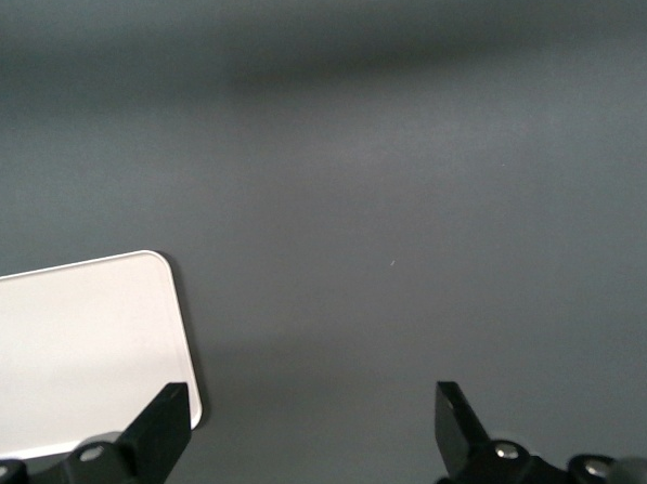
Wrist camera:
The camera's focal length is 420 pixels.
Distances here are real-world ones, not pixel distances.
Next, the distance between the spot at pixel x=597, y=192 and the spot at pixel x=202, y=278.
approximately 55.9 cm
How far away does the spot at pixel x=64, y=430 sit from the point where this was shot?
approximately 61.2 cm
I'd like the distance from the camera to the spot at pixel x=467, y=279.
approximately 57.3 cm
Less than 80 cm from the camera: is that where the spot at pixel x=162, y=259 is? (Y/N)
Y
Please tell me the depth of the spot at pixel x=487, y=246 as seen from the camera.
approximately 56.9 cm
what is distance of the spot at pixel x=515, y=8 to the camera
approximately 54.7 cm
